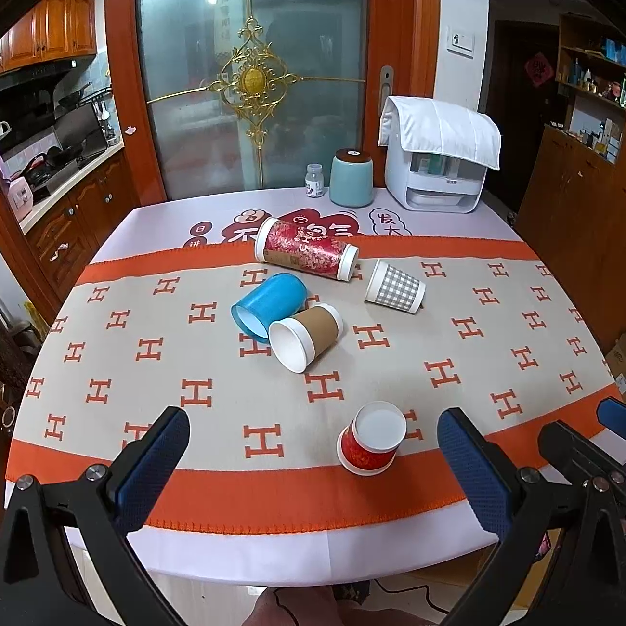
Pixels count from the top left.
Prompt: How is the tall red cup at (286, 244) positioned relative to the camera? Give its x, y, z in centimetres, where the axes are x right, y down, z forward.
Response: -3.9, -13.6, 47.8

